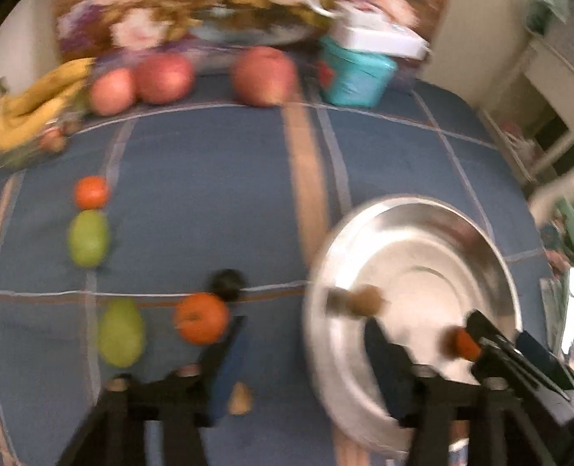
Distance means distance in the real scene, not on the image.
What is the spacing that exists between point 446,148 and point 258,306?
341 mm

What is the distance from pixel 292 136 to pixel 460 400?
26.7 centimetres

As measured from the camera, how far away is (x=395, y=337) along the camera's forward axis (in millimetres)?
188

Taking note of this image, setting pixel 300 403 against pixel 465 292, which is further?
pixel 465 292

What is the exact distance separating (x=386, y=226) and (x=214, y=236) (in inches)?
5.92

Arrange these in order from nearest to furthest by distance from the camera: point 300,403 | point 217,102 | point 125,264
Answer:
point 300,403 → point 125,264 → point 217,102

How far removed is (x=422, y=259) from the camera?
22.3cm

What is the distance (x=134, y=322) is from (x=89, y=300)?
68 millimetres

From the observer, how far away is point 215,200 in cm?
21.9

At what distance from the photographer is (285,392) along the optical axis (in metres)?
0.160

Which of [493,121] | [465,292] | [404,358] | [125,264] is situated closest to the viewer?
[404,358]

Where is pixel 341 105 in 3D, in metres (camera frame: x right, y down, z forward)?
(0.071, -0.176, 0.309)

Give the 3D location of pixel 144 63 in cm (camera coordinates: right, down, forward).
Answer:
(-18.6, -22.2, 23.6)

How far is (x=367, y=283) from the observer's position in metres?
0.205

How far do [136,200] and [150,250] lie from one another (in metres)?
0.056

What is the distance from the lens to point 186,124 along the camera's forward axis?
0.847 ft

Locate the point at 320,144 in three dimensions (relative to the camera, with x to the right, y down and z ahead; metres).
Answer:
(0.035, -0.096, 0.261)

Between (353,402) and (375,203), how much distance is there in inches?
6.35

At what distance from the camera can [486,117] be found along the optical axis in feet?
1.386

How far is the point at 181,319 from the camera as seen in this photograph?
153mm

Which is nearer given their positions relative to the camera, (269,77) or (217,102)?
(269,77)

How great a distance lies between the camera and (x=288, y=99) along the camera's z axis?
0.299m
